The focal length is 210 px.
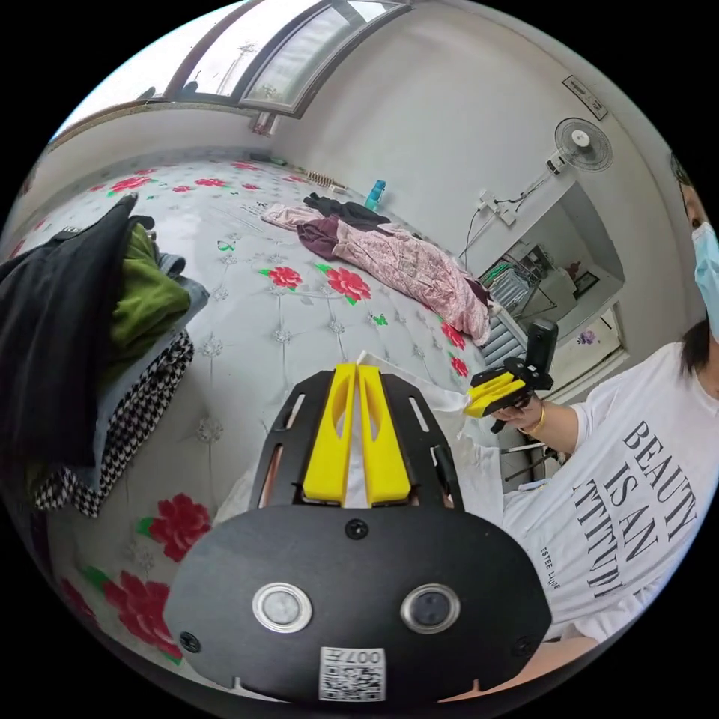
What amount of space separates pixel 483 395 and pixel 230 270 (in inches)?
19.04

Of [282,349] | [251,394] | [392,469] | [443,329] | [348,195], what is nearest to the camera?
[392,469]

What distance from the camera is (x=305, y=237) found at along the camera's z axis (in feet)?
1.716

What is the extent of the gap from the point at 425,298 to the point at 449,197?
3.919 feet

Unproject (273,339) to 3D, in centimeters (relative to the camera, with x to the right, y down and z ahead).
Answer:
(-13.8, -4.3, 31.0)

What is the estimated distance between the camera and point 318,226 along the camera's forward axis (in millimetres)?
548

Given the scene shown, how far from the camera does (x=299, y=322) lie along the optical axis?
14.09 inches

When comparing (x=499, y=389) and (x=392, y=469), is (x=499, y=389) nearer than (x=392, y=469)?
No

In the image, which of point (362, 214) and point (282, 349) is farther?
point (362, 214)

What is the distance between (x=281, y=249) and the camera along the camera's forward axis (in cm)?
45.6

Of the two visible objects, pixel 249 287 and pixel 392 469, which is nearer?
pixel 392 469

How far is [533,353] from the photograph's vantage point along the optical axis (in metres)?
0.254

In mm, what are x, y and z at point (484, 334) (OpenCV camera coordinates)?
(451, -122, 699)

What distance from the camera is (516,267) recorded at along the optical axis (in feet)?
7.830

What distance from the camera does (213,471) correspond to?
0.177m

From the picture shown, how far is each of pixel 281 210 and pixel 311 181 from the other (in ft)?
2.909

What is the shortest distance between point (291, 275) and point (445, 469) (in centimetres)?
46.1

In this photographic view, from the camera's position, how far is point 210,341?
25.0 cm

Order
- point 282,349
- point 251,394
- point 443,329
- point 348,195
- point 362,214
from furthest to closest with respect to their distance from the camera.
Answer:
point 348,195 → point 362,214 → point 443,329 → point 282,349 → point 251,394

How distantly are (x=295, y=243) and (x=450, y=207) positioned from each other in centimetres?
139.3

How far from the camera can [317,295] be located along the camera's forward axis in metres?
0.424

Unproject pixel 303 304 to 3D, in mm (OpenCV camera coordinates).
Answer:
(-113, -121, 387)

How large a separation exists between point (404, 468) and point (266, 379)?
0.250 metres
